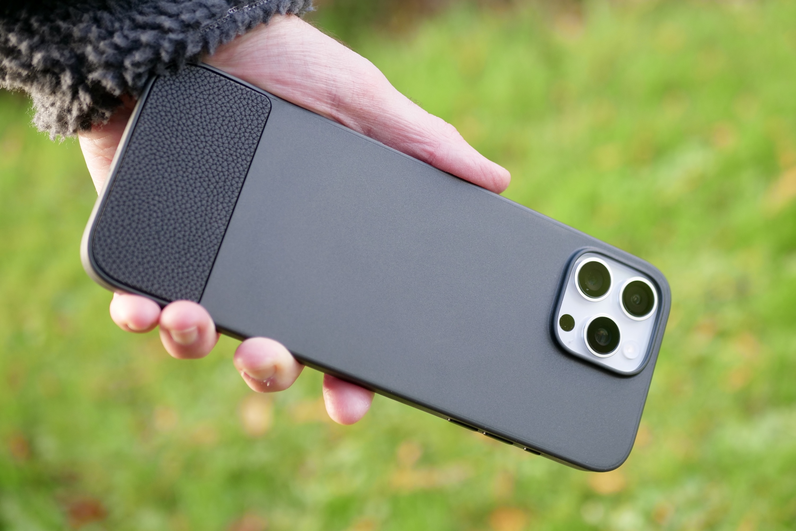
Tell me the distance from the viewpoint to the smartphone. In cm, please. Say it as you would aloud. thirty-four centimetres
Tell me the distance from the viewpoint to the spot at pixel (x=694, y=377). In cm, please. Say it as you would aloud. forty-six centimetres
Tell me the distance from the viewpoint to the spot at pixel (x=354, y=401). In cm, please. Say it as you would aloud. thirty-five centimetres
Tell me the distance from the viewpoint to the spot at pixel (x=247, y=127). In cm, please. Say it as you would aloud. thirty-three centimetres
